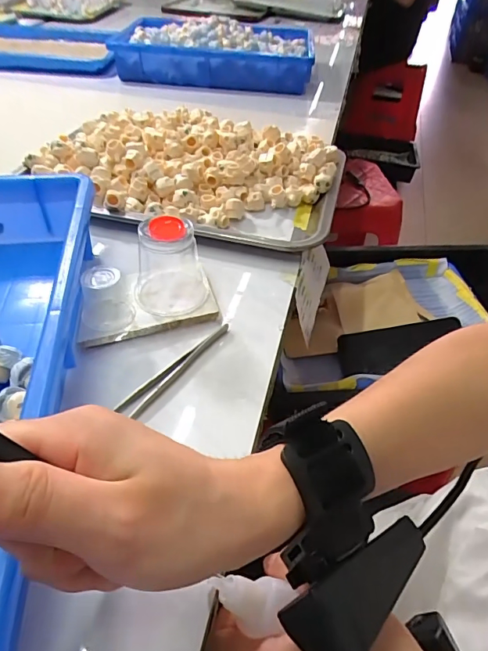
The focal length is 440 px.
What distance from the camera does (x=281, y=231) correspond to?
17.70 inches

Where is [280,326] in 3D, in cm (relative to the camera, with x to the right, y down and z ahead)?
(2.9, 0.1, 34.6)

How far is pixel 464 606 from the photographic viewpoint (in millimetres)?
319

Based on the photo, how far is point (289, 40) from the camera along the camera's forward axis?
86.0 cm

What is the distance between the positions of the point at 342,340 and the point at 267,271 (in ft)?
0.846

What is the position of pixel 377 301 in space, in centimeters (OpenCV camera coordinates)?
(20.9, -3.7, 68.5)

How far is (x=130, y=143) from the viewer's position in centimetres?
47.0

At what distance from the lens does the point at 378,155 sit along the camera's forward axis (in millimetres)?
2214

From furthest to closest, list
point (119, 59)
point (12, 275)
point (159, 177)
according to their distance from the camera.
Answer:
point (119, 59) > point (159, 177) > point (12, 275)

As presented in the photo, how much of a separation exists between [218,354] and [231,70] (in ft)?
2.084

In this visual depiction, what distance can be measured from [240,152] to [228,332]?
253 mm

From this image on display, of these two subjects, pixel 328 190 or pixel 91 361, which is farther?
pixel 328 190

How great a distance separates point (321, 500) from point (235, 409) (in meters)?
0.120

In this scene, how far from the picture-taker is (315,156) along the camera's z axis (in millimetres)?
490

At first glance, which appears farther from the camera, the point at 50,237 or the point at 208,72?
the point at 208,72

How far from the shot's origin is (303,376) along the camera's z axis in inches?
23.19

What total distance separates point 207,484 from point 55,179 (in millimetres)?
325

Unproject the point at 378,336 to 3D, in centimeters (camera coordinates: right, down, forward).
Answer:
(18.9, 1.5, 61.3)

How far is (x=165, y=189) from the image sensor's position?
1.468 ft

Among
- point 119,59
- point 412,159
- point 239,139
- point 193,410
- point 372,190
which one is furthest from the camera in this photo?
point 412,159

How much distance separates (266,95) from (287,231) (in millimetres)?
485

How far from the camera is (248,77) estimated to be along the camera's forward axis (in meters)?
0.771

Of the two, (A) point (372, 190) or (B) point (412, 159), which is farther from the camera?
(B) point (412, 159)
